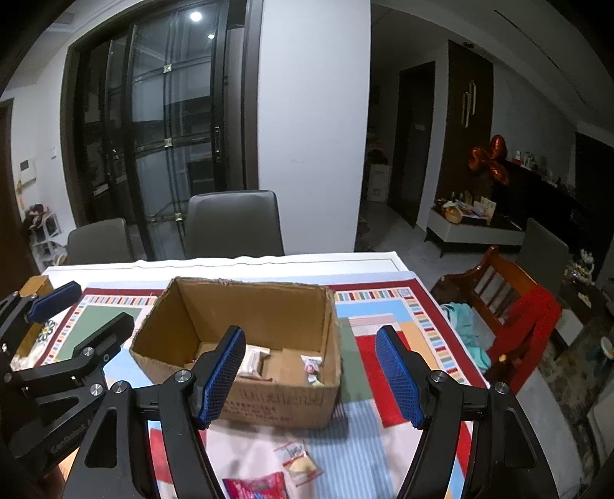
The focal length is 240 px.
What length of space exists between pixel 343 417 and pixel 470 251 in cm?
260.4

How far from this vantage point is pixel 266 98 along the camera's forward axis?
3.226 feet

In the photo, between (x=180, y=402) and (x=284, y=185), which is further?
(x=284, y=185)

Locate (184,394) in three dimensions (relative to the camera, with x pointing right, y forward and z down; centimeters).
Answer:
(-4.4, 6.5, 4.5)

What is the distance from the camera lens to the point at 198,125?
1.094m

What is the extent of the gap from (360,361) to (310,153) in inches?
43.73

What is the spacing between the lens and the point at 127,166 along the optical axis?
1114 mm

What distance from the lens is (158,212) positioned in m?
1.360

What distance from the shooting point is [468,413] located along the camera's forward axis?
0.201 ft

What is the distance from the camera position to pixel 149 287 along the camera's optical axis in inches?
20.19

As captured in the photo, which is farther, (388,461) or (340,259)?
(340,259)

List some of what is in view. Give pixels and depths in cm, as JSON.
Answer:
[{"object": "small white packet", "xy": [312, 369], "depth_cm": 32.8}]

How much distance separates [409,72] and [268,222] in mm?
3031

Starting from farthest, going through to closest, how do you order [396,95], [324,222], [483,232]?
[396,95] → [483,232] → [324,222]

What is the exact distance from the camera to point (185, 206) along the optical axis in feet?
4.492

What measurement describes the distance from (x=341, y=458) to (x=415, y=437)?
0.362ft

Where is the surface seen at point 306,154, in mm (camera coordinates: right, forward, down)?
(-22, 1179, -589)

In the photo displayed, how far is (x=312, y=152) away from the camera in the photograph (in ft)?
3.864
